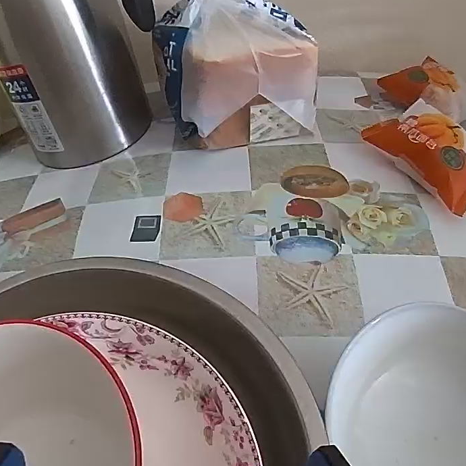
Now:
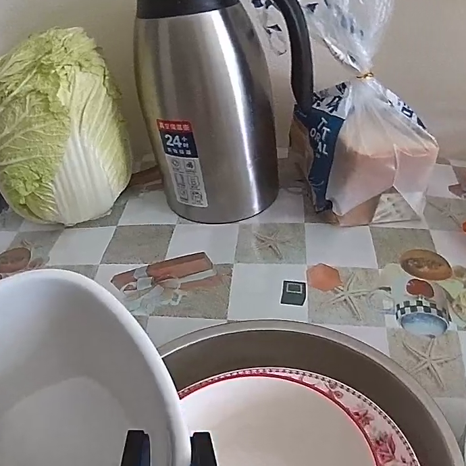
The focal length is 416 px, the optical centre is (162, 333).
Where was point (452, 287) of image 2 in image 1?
[348, 204]
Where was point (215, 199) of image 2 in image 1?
[69, 141]
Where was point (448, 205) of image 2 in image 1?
[352, 117]
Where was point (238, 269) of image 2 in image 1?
[89, 211]
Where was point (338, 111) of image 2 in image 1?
[183, 21]
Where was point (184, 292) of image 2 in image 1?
[31, 243]
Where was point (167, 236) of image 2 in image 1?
[28, 188]
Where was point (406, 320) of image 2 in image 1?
[283, 246]
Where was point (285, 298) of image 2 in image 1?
[135, 235]
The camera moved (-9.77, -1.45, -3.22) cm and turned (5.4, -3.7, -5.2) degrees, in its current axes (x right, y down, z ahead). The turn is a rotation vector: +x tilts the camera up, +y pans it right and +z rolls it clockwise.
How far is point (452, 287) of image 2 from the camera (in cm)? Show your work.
Match in image 1: (348, 204)
Lens distortion: too large to triangulate
Depth by eye ≈ 30.3 cm
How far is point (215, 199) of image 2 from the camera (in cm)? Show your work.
Match in image 1: (69, 141)
Lens distortion: too large to triangulate
Depth by eye ≈ 38.9 cm
